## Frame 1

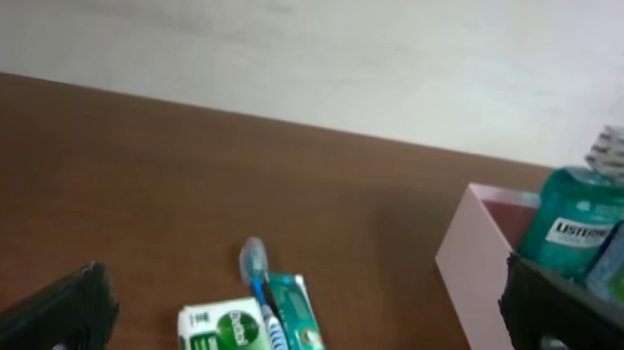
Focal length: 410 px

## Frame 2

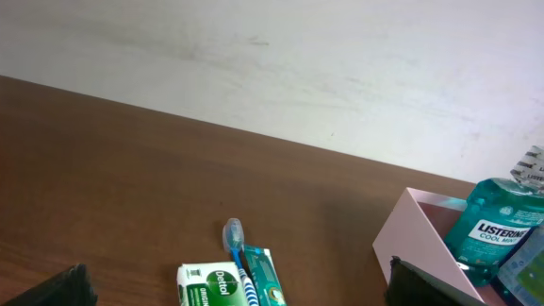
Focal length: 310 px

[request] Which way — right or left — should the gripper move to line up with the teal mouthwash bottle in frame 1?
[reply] right
